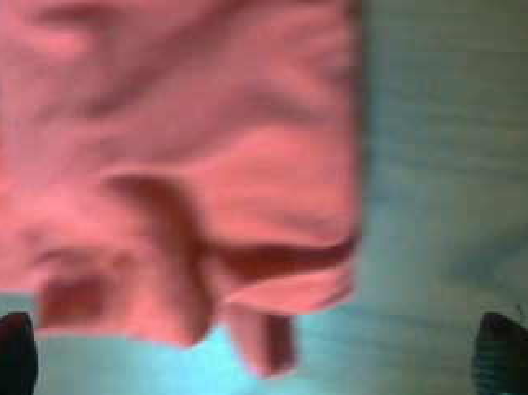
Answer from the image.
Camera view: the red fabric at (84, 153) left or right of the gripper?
Left.
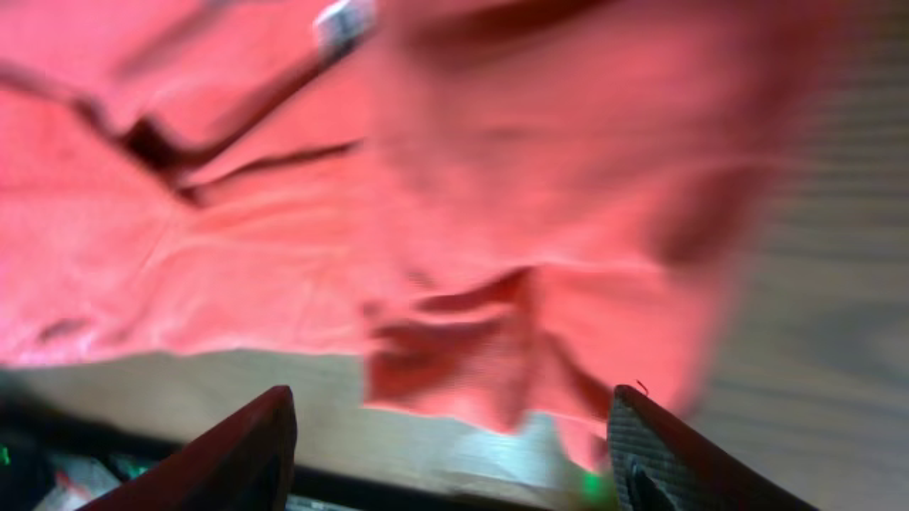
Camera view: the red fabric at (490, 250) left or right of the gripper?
Right.
